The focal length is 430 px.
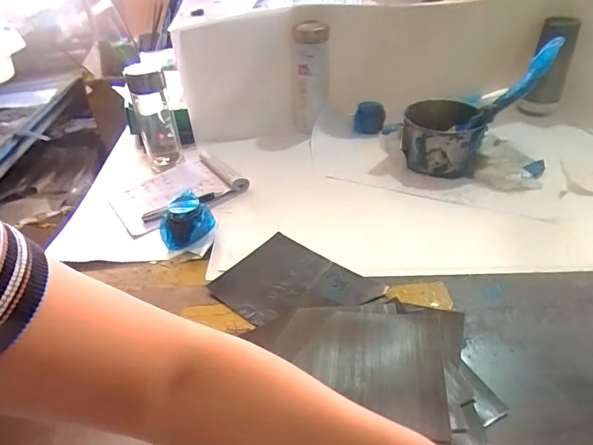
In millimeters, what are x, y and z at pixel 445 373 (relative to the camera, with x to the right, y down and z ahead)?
(158, 161, 457)

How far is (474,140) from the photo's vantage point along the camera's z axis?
2.355ft

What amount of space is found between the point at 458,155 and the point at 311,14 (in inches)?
14.43

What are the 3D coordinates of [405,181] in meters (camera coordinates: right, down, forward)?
(0.201, -0.076, 0.792)

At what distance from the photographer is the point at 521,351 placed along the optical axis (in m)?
0.471

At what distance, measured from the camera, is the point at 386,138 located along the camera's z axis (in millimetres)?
798

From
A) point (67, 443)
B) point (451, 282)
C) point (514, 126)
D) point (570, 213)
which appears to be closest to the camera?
point (67, 443)

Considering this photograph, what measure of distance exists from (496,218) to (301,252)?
0.316 m

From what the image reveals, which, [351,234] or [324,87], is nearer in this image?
[351,234]

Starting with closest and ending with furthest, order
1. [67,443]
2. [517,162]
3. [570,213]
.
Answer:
1. [67,443]
2. [570,213]
3. [517,162]

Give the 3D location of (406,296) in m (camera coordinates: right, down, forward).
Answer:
(0.139, 0.094, 0.542)

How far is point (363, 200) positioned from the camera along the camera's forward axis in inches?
30.28

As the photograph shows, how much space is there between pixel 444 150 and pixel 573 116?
1.304 ft

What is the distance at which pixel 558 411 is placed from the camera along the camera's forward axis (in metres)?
0.424

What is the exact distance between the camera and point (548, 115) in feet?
3.042

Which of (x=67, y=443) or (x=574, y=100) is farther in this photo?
(x=574, y=100)

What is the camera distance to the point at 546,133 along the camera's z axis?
2.814ft

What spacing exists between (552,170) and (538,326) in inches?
13.83

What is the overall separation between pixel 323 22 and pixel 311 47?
60 millimetres

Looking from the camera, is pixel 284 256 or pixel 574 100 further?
pixel 574 100

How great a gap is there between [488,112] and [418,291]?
0.353 metres

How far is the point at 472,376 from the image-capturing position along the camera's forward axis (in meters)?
0.458

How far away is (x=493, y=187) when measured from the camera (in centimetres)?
71.2
